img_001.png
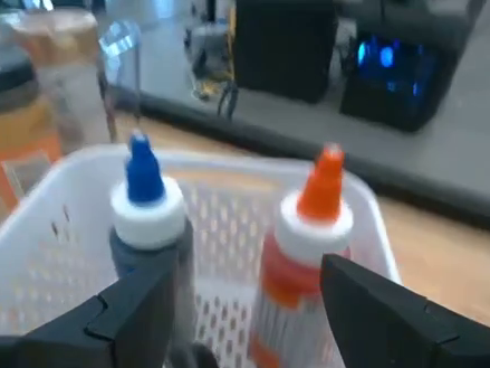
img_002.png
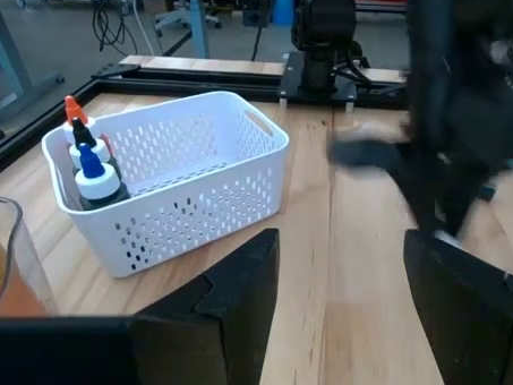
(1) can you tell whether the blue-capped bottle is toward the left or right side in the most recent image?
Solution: Left.
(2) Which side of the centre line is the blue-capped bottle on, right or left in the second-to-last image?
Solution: Left.
